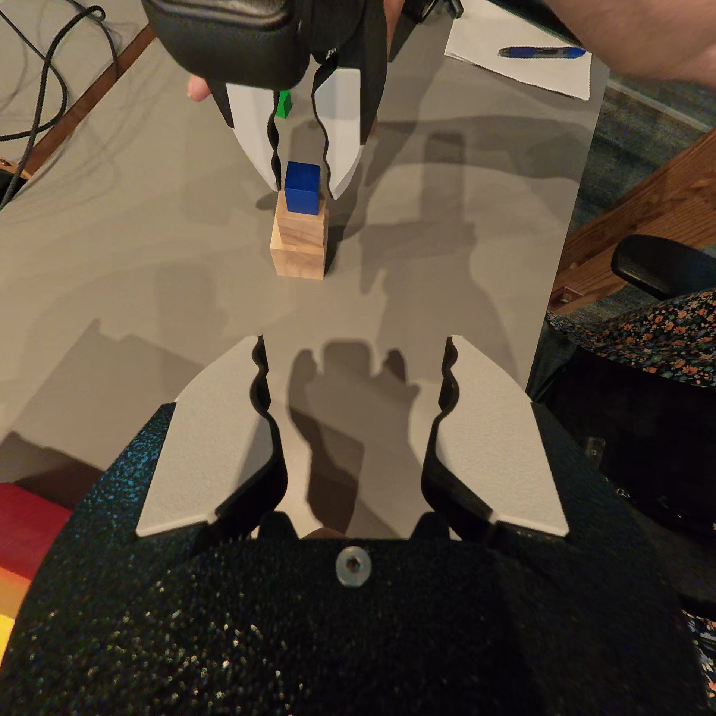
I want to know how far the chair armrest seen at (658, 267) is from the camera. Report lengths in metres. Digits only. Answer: 0.402
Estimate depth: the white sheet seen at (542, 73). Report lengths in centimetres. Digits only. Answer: 44.4
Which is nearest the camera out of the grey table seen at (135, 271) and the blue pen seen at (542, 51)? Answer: grey table
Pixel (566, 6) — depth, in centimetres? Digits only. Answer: 20.9
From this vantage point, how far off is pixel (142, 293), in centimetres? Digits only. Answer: 30.7
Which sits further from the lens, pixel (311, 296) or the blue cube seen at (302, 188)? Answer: pixel (311, 296)
